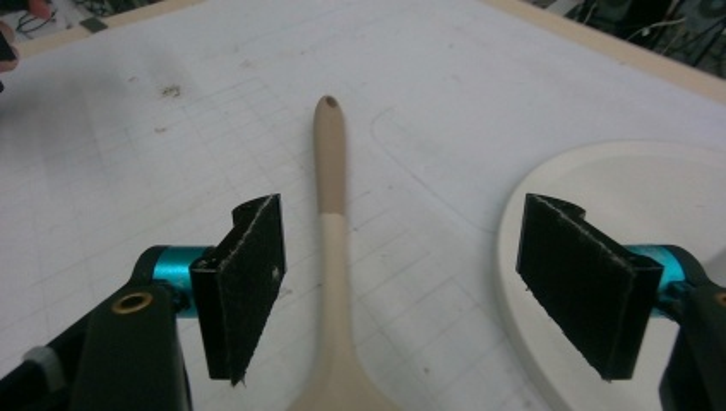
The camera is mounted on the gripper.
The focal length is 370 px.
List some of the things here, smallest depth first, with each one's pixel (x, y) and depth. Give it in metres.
beige spatula: [338, 382]; 0.170 m
white plate: [632, 192]; 0.217 m

